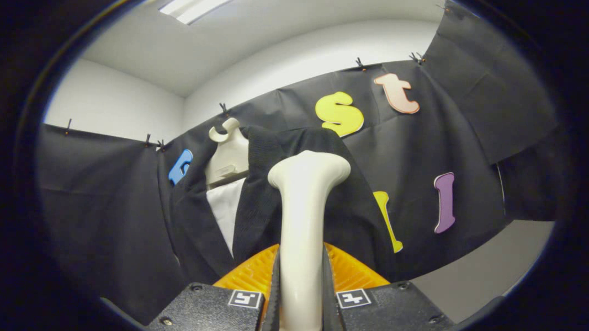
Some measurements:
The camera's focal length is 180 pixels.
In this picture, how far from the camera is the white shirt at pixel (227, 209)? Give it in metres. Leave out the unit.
0.264
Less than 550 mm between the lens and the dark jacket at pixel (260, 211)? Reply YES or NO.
YES
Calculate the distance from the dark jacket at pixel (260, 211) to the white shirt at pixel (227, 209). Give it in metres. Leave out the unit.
0.068
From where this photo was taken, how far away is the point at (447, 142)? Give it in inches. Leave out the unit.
21.9
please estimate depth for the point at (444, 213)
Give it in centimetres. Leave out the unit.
52.1
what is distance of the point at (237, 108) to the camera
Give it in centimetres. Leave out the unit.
92.5
